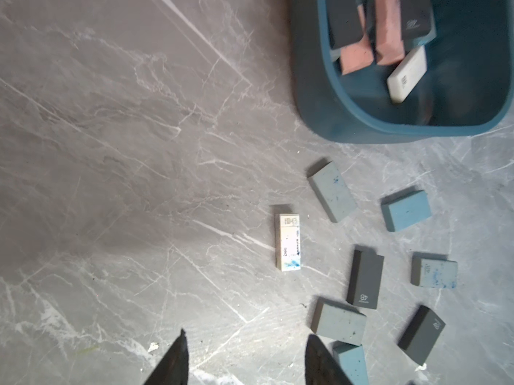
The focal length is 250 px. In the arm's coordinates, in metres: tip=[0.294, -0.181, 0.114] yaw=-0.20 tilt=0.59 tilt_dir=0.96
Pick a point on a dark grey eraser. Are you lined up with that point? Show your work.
Dark grey eraser: pixel (367, 264)
Going straight down, the gripper lands at: (216, 287)
Error right in the image ≈ 0.130 m
Error up in the image ≈ 0.012 m
Image right, in the arm's axes = (cos(yaw), sin(yaw)) = (cos(-0.20), sin(-0.20)) = (0.980, -0.199)
Image up, in the arm's axes = (-sin(yaw), cos(yaw)) = (0.199, 0.980)
Move = error right × image right + error up × image up = 0.130 × (0.980, -0.199) + 0.012 × (0.199, 0.980) = (0.130, -0.014) m
Target = tip + move = (0.294, -0.181) + (0.130, -0.014) = (0.424, -0.195) m
Distance to move = √(0.130² + (-0.014)²) = 0.131 m
Lined up (within 0.02 m)? 0.131 ≥ 0.02, so no
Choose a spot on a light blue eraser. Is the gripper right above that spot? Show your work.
Light blue eraser: pixel (408, 210)
Going straight down, the gripper lands at: (216, 287)
Error right in the image ≈ 0.175 m
Error up in the image ≈ 0.058 m
Image right, in the arm's axes = (cos(yaw), sin(yaw)) = (cos(-0.20), sin(-0.20)) = (0.980, -0.199)
Image up, in the arm's axes = (-sin(yaw), cos(yaw)) = (0.199, 0.980)
Move = error right × image right + error up × image up = 0.175 × (0.980, -0.199) + 0.058 × (0.199, 0.980) = (0.183, 0.022) m
Target = tip + move = (0.294, -0.181) + (0.183, 0.022) = (0.477, -0.159) m
Distance to move = √(0.183² + 0.022²) = 0.184 m
Lined up (within 0.02 m)? 0.184 ≥ 0.02, so no
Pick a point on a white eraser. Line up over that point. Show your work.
White eraser: pixel (406, 76)
Going straight down, the gripper lands at: (216, 287)
Error right in the image ≈ 0.165 m
Error up in the image ≈ 0.168 m
Image right, in the arm's axes = (cos(yaw), sin(yaw)) = (cos(-0.20), sin(-0.20)) = (0.980, -0.199)
Image up, in the arm's axes = (-sin(yaw), cos(yaw)) = (0.199, 0.980)
Move = error right × image right + error up × image up = 0.165 × (0.980, -0.199) + 0.168 × (0.199, 0.980) = (0.195, 0.132) m
Target = tip + move = (0.294, -0.181) + (0.195, 0.132) = (0.489, -0.049) m
Distance to move = √(0.195² + 0.132²) = 0.235 m
Lined up already (within 0.02 m)? 0.235 ≥ 0.02, so no
